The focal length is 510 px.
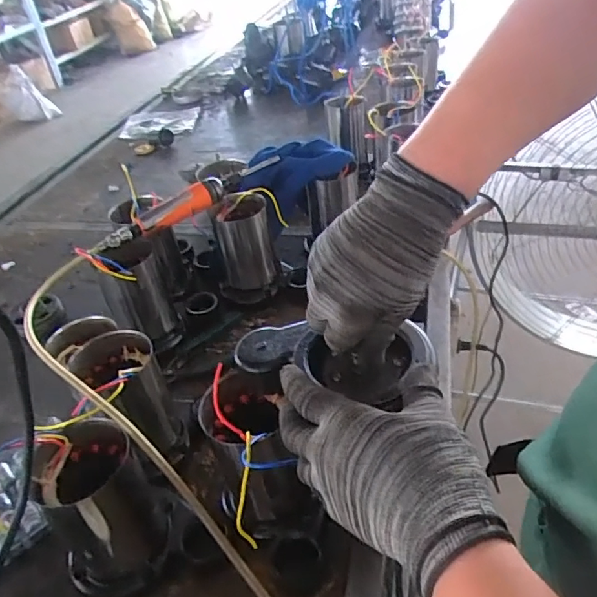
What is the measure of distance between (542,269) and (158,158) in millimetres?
1103

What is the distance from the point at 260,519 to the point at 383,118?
0.77m

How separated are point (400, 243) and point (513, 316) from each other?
116.6 centimetres

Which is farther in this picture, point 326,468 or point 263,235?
point 263,235

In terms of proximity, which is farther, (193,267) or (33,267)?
(33,267)

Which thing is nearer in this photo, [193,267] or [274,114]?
[193,267]

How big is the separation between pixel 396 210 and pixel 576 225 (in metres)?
1.12

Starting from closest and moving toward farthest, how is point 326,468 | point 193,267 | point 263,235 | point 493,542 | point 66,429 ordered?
point 493,542 < point 326,468 < point 66,429 < point 263,235 < point 193,267

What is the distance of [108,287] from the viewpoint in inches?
28.75

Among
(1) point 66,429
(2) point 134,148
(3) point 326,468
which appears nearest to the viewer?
(3) point 326,468

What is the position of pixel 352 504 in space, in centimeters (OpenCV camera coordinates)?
(3.5, 13.2, 32.8)

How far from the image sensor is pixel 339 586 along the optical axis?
510 millimetres

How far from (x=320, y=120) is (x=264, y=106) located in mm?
294

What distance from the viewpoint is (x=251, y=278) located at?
922mm

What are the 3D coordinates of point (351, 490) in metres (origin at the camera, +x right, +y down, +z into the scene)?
(0.034, 0.122, 0.325)

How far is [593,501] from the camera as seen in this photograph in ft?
0.83

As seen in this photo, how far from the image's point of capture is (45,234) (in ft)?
3.81

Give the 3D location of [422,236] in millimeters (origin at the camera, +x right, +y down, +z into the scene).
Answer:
(87, -43, 359)

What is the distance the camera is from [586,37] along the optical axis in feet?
1.11

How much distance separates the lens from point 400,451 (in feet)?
1.01

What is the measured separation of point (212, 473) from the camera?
0.63 m

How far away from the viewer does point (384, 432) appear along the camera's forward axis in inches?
12.53

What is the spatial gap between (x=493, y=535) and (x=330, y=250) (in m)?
0.21
